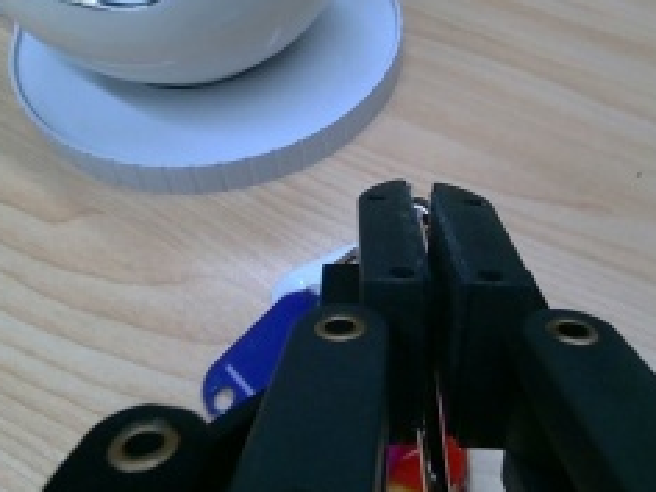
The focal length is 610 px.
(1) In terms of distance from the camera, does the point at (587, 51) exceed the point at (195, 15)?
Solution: Yep.
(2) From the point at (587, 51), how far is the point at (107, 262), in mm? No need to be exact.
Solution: 220 mm.
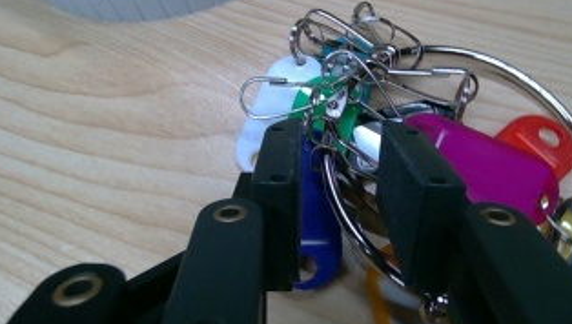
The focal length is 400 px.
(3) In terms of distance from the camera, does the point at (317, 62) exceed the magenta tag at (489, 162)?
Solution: Yep.
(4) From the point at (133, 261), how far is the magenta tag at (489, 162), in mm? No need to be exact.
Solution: 110 mm.
